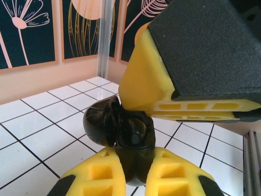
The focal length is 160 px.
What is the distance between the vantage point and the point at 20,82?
0.559 m

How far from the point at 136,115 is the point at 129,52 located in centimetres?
74.1

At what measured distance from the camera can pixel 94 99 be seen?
2.114 feet

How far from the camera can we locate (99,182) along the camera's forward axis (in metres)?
0.061

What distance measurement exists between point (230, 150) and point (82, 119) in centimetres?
46.9

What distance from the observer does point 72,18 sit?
0.643m

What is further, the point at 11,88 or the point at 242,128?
the point at 242,128

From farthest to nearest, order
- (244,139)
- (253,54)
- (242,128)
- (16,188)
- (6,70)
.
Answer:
(242,128), (244,139), (6,70), (16,188), (253,54)

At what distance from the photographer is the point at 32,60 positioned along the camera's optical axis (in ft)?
1.872

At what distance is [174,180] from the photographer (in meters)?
0.060

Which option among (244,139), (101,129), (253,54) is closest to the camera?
(253,54)

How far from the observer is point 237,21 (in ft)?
0.188

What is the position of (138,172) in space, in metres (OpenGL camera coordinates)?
(0.004, -0.037, -0.080)

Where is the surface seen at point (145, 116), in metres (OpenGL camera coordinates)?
(0.009, -0.010, -0.088)

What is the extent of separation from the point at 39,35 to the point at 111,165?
2.071ft

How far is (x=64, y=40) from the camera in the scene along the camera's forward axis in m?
0.652

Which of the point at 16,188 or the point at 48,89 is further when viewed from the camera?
the point at 48,89

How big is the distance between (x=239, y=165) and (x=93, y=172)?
50.5cm

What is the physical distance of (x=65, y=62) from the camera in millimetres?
692

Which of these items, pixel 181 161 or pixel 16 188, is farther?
pixel 16 188

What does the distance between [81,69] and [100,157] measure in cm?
75.9

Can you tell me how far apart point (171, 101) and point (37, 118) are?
1.707 feet

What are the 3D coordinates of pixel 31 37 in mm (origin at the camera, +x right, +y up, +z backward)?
(-332, 208, -540)
